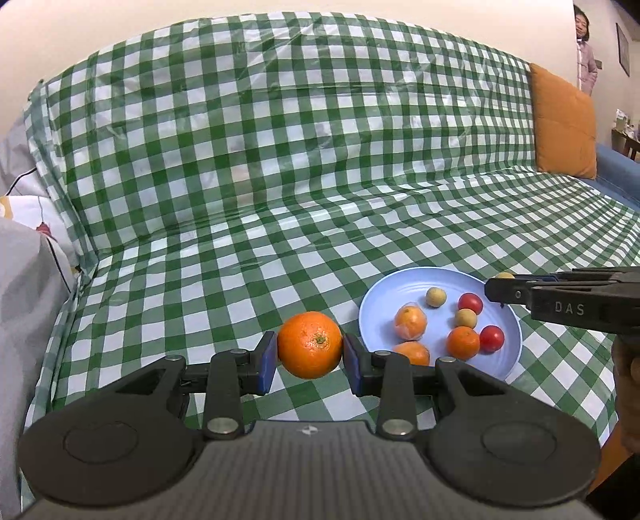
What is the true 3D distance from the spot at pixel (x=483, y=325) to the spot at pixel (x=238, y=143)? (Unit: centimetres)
50.6cm

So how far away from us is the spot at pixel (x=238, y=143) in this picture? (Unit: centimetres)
51.8cm

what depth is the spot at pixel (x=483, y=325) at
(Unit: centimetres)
32.0cm

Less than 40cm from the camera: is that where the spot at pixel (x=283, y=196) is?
no

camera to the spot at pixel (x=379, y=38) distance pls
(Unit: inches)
20.9in

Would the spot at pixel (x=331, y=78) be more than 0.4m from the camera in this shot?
yes

